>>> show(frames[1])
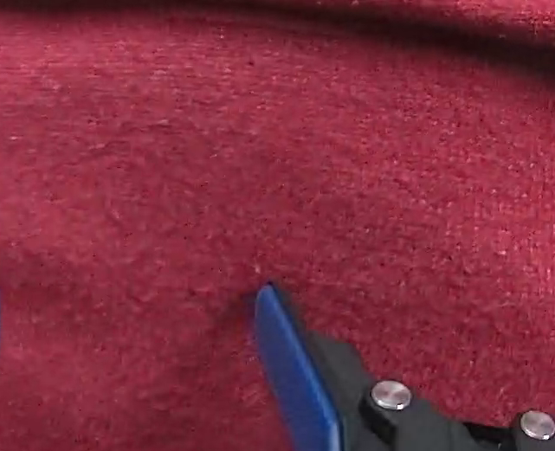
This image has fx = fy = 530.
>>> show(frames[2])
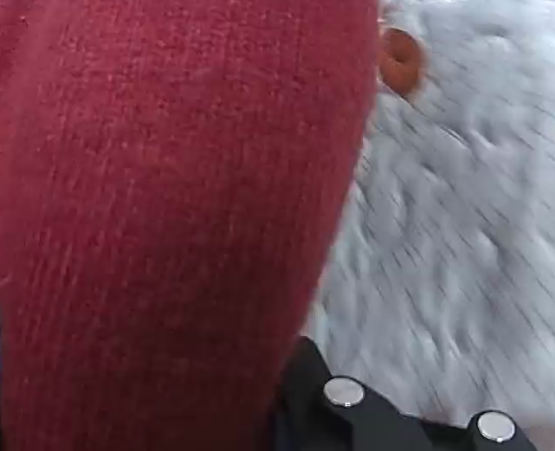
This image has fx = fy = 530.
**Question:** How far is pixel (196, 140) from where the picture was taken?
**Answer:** 75 mm

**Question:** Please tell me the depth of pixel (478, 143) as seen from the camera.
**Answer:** 168 mm

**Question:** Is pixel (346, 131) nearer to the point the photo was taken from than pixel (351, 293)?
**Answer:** yes

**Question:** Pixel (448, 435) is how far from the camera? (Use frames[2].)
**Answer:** 83 mm

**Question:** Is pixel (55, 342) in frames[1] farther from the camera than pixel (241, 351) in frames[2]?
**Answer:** yes

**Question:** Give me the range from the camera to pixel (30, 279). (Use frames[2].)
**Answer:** 77 mm

